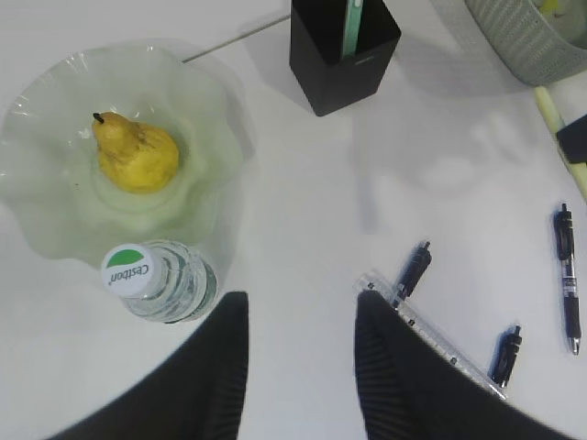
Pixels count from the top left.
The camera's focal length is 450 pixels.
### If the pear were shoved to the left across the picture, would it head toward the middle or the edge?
The edge.

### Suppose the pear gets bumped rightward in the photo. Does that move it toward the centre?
Yes.

